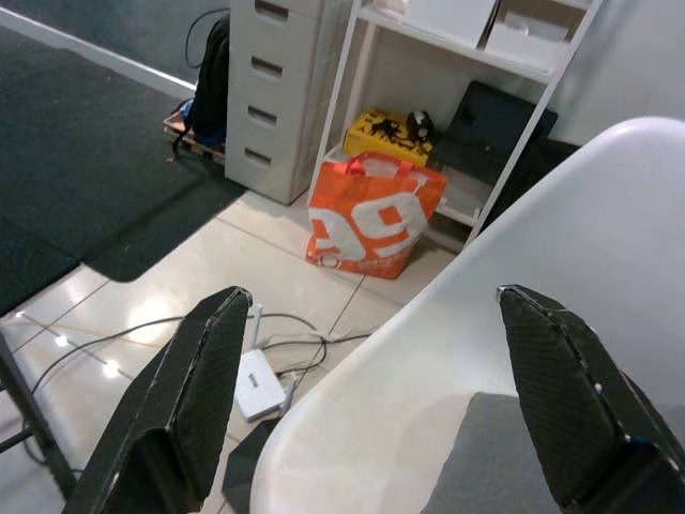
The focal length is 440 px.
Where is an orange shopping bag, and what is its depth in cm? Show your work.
Location: (375, 202)
Edges: (355, 271), (389, 157)
Span in the image = √((389 - 355)² + (271 - 157)²) = 119 px
Physical span ≈ 31.3 cm
Depth = focal length × physical span / span in the image = 440 × 31.3 / 119 = 115.7 cm
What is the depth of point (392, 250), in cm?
114.5
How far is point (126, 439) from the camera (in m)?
0.064
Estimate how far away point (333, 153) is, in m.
1.235
